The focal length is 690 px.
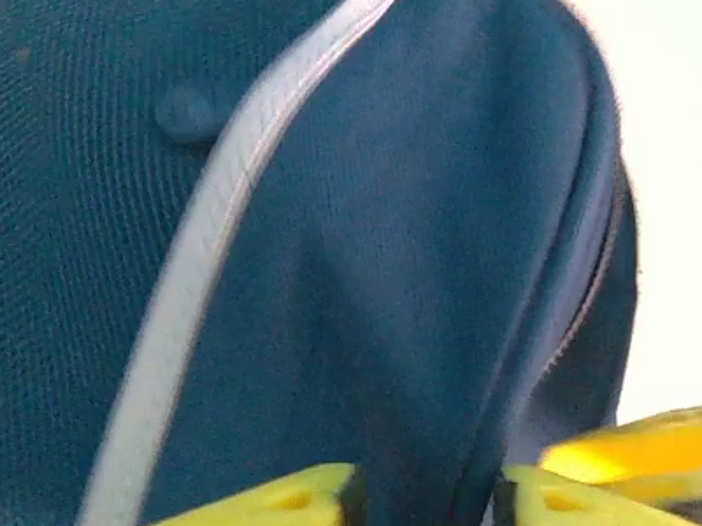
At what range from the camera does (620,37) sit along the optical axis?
1.296ft

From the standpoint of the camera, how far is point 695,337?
0.37 metres

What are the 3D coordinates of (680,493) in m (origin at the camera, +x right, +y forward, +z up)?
(0.048, 0.095, -0.033)

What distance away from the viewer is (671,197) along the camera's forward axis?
38.6cm

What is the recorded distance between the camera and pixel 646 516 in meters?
0.07

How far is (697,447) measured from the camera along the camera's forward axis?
0.468 ft

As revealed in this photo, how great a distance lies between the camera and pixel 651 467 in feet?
0.47

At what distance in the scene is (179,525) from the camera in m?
0.07

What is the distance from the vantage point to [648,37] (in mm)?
402

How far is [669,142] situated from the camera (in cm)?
39.3
